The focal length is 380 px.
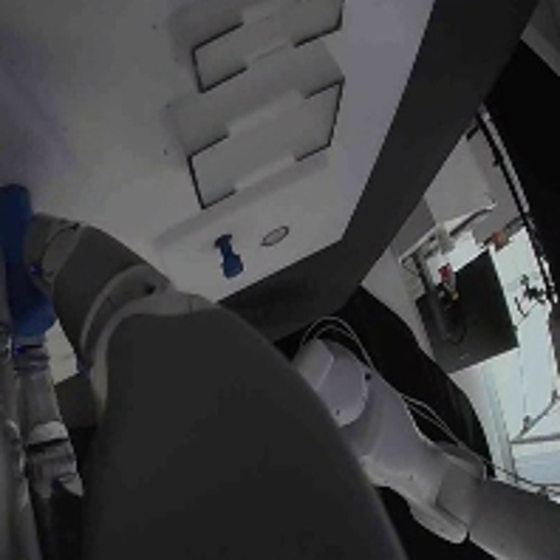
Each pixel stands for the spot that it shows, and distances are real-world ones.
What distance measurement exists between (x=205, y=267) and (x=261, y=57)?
0.527ft

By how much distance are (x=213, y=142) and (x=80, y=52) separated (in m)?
0.056

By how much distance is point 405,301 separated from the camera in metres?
1.831

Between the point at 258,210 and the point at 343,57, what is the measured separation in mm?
94

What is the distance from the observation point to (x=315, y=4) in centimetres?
12.3

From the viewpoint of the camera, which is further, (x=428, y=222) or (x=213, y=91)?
(x=428, y=222)

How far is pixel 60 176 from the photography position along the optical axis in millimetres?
121

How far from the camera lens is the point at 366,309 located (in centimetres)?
161.2

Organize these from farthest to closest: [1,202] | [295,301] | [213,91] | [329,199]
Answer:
[295,301] > [329,199] > [213,91] > [1,202]

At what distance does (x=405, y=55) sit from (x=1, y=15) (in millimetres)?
185

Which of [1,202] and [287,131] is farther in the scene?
[287,131]

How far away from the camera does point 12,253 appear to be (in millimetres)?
105

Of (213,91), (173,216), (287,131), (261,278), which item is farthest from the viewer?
(261,278)

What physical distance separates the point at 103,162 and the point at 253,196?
100mm

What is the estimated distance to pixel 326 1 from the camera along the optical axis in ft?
0.405

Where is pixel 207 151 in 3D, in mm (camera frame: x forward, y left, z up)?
(143, 25, 39)

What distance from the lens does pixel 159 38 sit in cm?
11.5

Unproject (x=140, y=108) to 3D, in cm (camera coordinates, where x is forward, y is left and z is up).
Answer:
(13.4, 4.8, 5.3)

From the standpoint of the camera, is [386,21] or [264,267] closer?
[386,21]

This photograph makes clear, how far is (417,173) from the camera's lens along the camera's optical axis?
0.360m

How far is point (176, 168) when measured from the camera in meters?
0.176

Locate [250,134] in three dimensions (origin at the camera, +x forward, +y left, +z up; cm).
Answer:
(15.3, 1.0, 4.6)

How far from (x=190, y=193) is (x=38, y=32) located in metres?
0.118
